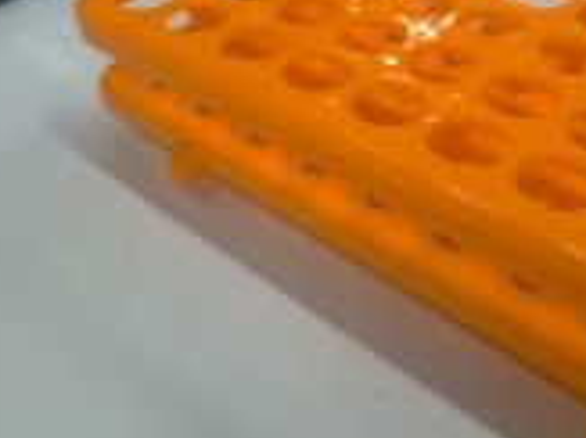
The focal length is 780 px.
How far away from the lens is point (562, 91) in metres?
0.191

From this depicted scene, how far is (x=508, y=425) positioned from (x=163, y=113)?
0.425 feet

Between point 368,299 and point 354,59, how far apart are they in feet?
0.208

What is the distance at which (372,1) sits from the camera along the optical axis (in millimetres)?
226

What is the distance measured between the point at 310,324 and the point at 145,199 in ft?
0.236

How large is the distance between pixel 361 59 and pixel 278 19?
3.1 cm

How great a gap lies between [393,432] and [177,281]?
0.074 m

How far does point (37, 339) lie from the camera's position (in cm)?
20.4

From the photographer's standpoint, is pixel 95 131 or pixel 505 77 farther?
pixel 95 131

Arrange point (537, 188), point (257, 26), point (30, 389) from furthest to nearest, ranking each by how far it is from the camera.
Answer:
point (257, 26) > point (30, 389) > point (537, 188)

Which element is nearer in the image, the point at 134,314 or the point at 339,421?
the point at 339,421

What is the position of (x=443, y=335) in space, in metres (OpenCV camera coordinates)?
(0.039, 0.030, 0.202)

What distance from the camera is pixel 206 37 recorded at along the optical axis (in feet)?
0.707

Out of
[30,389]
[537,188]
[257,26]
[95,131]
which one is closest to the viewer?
[537,188]

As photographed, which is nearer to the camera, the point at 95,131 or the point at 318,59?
the point at 318,59

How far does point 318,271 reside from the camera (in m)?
0.219

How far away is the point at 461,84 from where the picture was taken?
196mm

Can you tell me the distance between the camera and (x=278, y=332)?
0.204m

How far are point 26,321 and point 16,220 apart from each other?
0.042 m

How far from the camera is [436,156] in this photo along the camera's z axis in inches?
6.96

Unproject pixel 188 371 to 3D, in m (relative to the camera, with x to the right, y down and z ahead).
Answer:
(-0.027, 0.039, 0.196)

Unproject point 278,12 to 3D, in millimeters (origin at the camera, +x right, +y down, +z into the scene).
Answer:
(-4, -58, 225)

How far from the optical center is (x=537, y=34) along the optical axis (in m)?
0.209
